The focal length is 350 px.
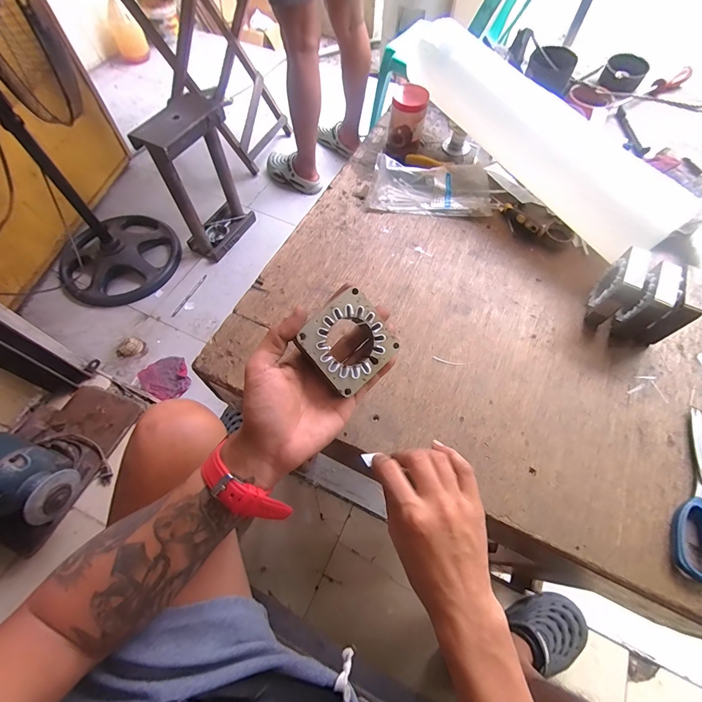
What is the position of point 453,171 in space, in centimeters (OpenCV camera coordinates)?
(16.4, -28.5, 55.8)

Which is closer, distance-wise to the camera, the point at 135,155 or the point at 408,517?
the point at 408,517

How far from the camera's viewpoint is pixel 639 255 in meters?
0.421

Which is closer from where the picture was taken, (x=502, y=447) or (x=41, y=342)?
(x=502, y=447)

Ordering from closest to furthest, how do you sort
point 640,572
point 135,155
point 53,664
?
point 53,664 < point 640,572 < point 135,155

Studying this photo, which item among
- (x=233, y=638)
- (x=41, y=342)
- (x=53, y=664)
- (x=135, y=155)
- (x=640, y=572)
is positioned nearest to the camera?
(x=53, y=664)

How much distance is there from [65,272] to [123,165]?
0.588 meters

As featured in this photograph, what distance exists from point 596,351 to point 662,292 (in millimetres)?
92

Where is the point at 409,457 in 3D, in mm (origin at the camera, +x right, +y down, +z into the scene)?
(52, 95, 310)

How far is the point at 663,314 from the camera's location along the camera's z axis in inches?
15.86

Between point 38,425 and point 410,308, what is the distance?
3.330ft

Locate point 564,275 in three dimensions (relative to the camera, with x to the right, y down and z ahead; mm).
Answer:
(309, -109, 505)

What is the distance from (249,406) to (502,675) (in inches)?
10.97

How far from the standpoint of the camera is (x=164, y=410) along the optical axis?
378mm

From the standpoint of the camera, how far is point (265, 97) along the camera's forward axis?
1.545 m

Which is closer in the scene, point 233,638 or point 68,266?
point 233,638

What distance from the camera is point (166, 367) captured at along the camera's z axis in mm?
1154

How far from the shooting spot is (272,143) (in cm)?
160.6

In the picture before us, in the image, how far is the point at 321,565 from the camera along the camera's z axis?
0.753 m

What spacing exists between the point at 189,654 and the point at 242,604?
72 millimetres

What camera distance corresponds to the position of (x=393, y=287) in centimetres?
48.6

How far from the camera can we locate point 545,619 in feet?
2.135

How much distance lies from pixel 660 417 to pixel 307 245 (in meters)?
0.494
